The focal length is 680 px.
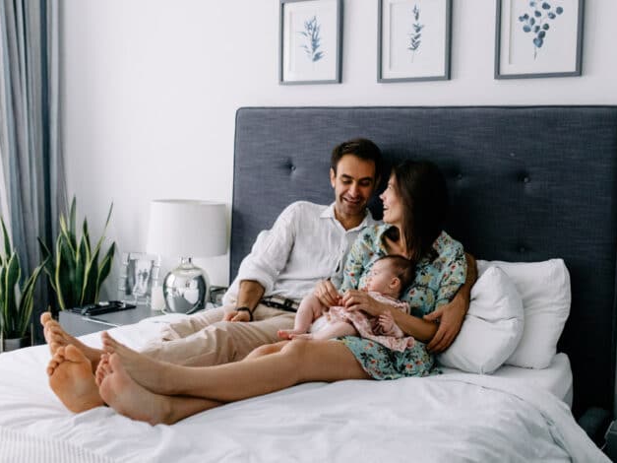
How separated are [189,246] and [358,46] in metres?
1.12

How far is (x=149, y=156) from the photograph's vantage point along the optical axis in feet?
11.5

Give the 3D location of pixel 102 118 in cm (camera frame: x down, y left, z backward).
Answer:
(-61, 111, -365)

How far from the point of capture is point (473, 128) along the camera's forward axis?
242 centimetres

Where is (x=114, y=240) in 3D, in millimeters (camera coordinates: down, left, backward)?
(51, 1057, -3690)

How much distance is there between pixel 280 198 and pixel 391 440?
1.56 metres

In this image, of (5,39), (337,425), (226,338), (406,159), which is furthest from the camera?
(5,39)

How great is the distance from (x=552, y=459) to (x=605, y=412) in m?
0.71

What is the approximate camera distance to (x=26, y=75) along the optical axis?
3560 mm

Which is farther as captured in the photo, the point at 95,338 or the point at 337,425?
the point at 95,338

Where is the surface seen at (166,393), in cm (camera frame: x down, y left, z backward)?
(39, 34, -162)

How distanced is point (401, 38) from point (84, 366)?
5.76ft

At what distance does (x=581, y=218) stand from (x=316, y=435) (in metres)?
1.28

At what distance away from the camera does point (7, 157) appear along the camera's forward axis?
3450 mm

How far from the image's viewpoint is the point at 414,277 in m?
2.28

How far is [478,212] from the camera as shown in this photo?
2.44m

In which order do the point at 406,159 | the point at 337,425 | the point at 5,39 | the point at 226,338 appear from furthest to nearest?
the point at 5,39
the point at 406,159
the point at 226,338
the point at 337,425

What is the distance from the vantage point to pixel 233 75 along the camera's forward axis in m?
3.15

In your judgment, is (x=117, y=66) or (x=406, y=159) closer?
(x=406, y=159)

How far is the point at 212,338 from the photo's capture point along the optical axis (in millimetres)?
2015

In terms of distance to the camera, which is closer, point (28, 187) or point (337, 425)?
point (337, 425)

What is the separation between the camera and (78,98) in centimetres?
372

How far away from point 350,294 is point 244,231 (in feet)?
3.51
